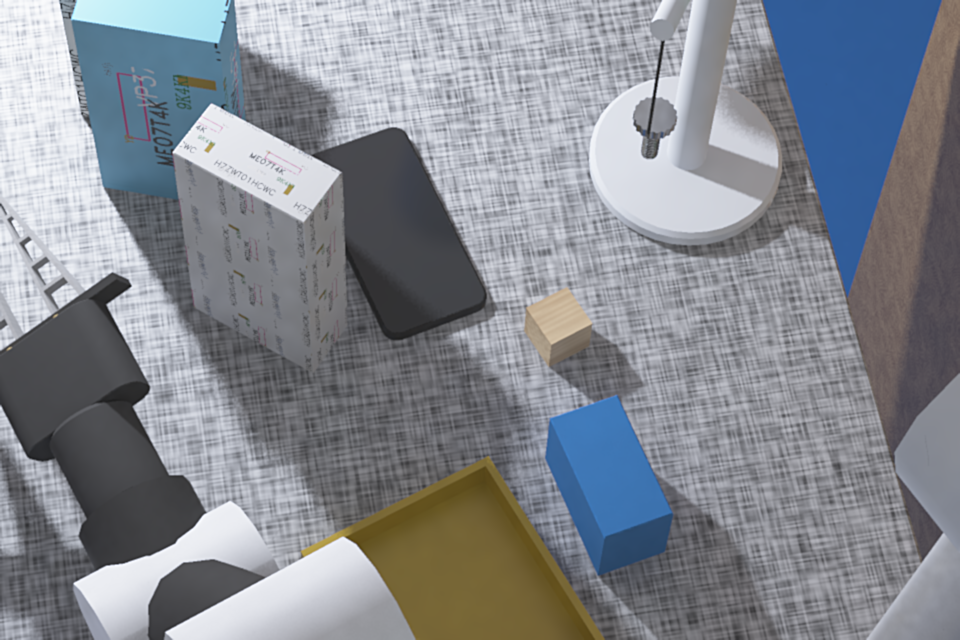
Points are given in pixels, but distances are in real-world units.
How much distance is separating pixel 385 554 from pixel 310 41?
14.81 inches

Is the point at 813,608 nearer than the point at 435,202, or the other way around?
the point at 813,608

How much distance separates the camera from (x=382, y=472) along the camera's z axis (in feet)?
5.058

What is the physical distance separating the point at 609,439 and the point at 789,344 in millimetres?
163

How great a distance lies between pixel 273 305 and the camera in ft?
5.002

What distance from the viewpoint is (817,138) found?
8.942 ft

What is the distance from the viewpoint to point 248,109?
1.666 metres

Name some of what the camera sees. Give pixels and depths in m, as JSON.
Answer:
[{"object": "bolt", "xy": [658, 126], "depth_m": 1.374}, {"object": "block", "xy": [608, 485], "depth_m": 1.480}]

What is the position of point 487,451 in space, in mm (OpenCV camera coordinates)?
(5, 80, 1551)

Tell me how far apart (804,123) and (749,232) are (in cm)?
112.8

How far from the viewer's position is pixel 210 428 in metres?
1.553

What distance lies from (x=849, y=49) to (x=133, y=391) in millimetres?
1506

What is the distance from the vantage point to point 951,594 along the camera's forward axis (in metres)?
0.914

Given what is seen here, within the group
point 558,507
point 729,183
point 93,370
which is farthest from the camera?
point 729,183

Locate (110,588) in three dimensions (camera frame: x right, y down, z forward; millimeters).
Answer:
(-199, 145, 1371)

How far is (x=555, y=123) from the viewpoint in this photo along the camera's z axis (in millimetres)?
1667

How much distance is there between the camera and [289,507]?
152.9cm

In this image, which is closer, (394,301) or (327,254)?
(327,254)
